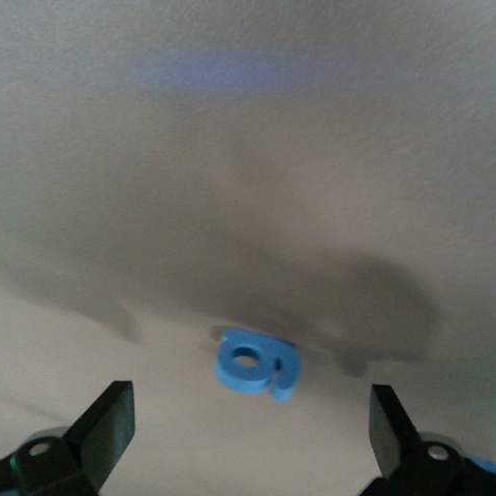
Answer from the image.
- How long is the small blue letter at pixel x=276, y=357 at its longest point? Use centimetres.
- 3.2 centimetres
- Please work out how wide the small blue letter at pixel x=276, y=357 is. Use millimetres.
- 23 millimetres
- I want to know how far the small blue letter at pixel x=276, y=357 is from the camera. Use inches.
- 6.2 inches
